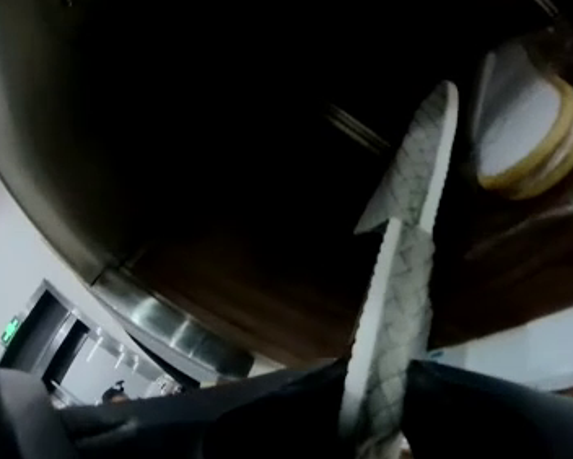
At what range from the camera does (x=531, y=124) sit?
85mm

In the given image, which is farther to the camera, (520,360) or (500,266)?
(500,266)

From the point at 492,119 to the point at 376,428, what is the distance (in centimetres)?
21.0

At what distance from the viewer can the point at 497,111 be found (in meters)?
0.128

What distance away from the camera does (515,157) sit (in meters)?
0.090

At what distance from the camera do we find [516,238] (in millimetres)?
86

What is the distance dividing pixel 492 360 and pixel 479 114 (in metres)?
0.197

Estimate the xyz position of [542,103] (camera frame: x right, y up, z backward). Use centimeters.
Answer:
(13.3, 7.6, -7.9)

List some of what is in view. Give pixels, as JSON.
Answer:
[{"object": "white slipper", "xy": [398, 262]}]

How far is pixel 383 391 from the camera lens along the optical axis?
3.10 inches

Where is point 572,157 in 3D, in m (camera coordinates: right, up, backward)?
(0.127, 0.038, -0.062)

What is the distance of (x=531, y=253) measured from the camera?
74 mm

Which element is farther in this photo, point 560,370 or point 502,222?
point 502,222

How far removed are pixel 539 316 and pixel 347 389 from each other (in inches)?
3.20

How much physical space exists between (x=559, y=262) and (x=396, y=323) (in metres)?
0.074

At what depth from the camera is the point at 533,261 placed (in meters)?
0.071

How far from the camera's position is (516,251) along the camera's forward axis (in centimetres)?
8.3
